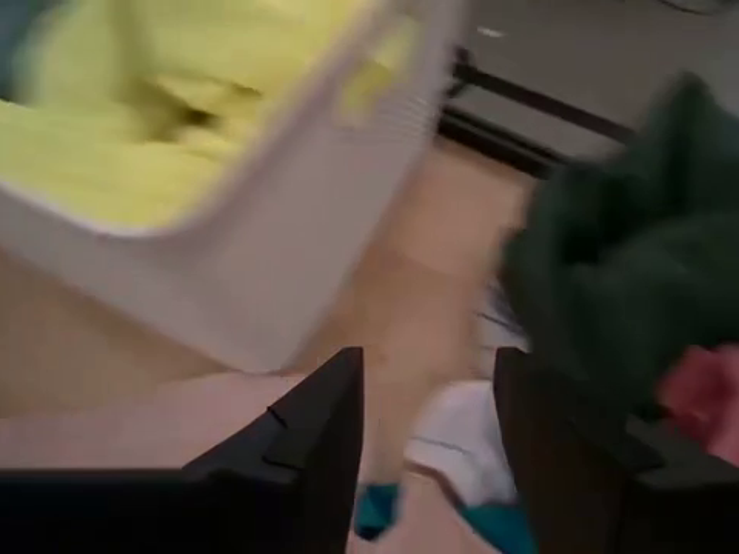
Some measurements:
> Compare pixel 433,443 with pixel 410,237: which one is closer to the camera? Answer in a sentence.
That would be pixel 433,443.
> Compare pixel 127,313 with pixel 550,85: which one is closer to the camera? Answer in a sentence.
That would be pixel 127,313.
> distance camera pixel 451,311
Tell me briefly.
About 38.0 centimeters from the camera.
> Looking at this photo, what's the depth of pixel 687,179? Answer in a sentence.
The camera is 31.9 centimeters from pixel 687,179.
> Checking: how far is pixel 103,460 from my camera right now? Tell me briefly.
About 32.5 centimeters.
